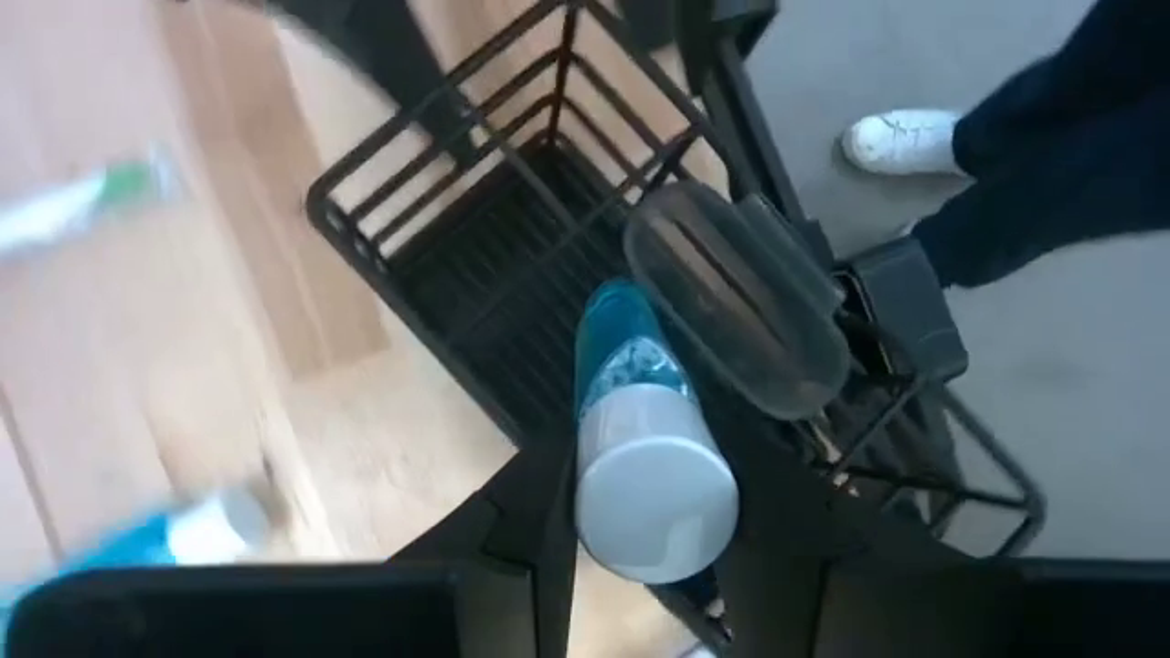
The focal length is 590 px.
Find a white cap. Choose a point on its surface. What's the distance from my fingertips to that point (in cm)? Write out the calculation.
Where the fingertips would meet: at (643, 438), depth ≈ 11.0 cm
White cap: at (655, 481), depth ≈ 8.1 cm
Forward = object depth - fingertip depth = 8.1 - 11.0 = -2.9 cm
Right of the fingertips ≈ -0.1 cm
Down from the fingertips ≈ 0.1 cm
Straight-line distance = sqrt(forward^2 + right^2 + down^2) = sqrt((-2.9)^2 + (-0.1)^2 + 0.1^2) = 2.9 cm
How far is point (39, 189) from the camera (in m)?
0.206
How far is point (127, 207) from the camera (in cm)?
20.8
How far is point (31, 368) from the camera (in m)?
0.204
